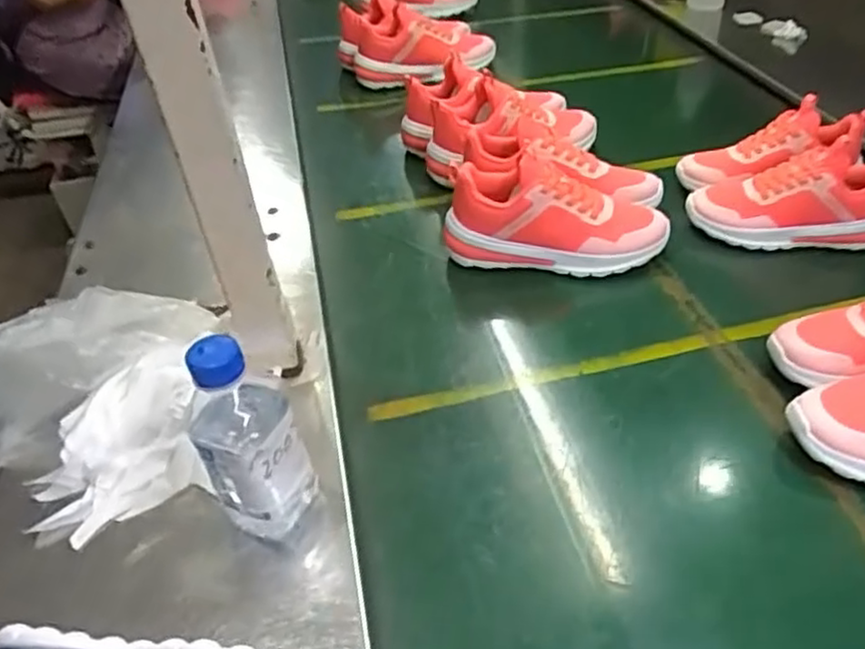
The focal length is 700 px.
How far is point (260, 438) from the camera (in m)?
0.456
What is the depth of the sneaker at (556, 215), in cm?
79.9
